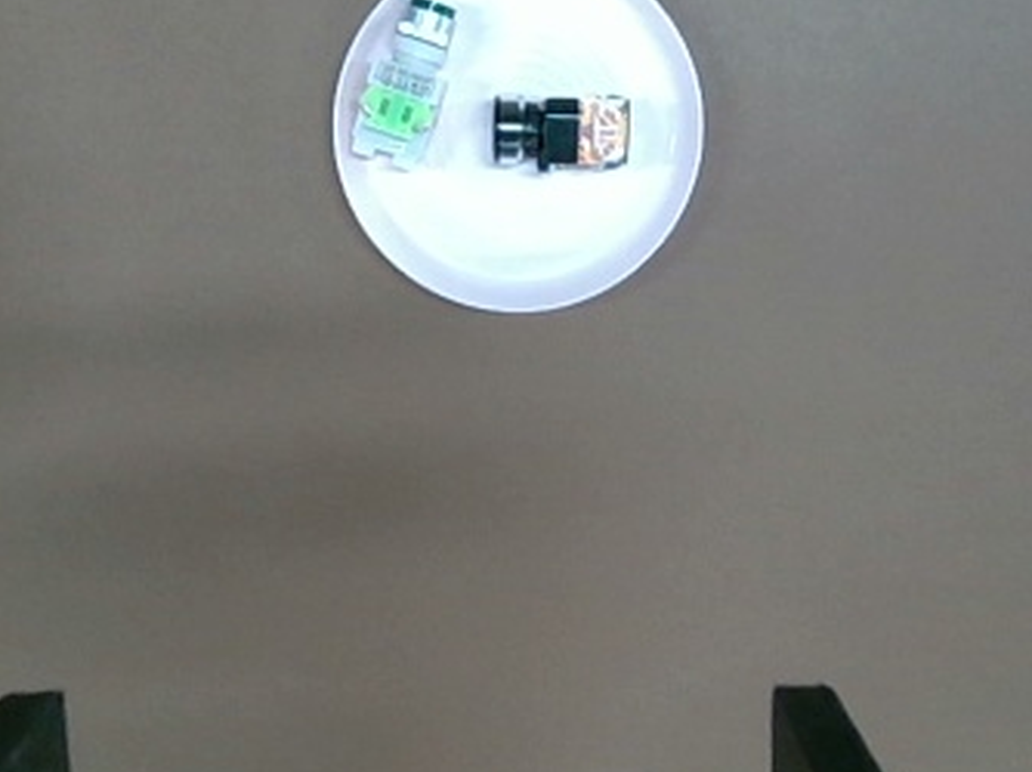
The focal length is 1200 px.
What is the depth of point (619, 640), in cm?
64.2
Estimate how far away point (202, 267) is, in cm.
62.8
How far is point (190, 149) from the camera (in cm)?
62.0
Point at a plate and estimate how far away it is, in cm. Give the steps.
Pixel: (557, 23)
Edge pixels: (335, 125), (699, 125)
Size in the image = 699 - 335 = 364 px
Physical size ~ 18.2 cm
Depth = focal length * physical size / size in the image = 1200 * 18.2 / 364 = 60.0 cm
